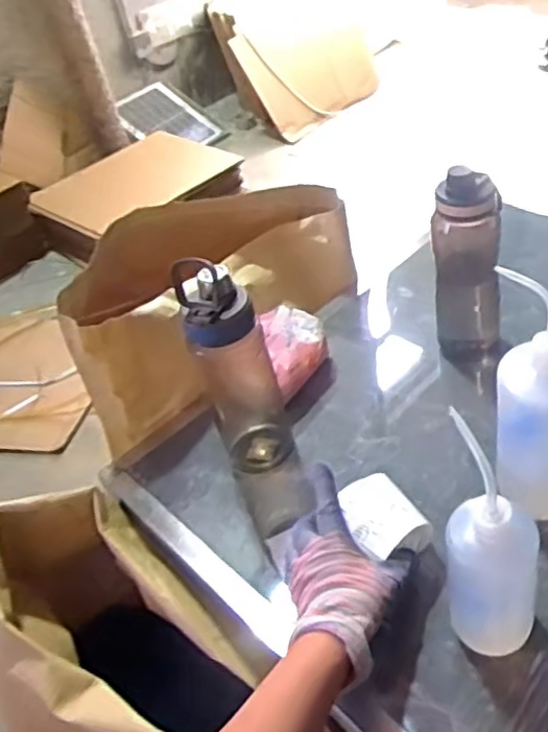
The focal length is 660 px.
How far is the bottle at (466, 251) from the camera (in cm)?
77.2
